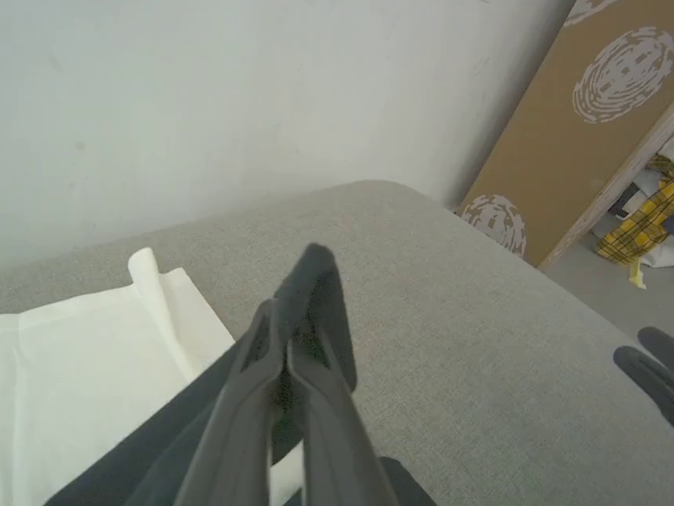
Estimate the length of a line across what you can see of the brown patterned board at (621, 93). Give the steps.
Actual size: about 28.2 cm
Endpoints: (556, 39), (669, 132)
Size in the image = sqrt((669 - 556)^2 + (132 - 39)^2) = 146 px
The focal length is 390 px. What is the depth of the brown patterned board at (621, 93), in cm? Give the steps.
Depth = focal length * actual size / size in the image = 390 * 28.2 / 146 = 75.3 cm
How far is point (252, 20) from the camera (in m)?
0.452
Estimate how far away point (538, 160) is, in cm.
85.3
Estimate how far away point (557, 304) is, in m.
0.423
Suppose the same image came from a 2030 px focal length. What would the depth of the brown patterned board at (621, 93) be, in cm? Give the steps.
Depth = focal length * actual size / size in the image = 2030 * 28.2 / 146 = 392.1 cm
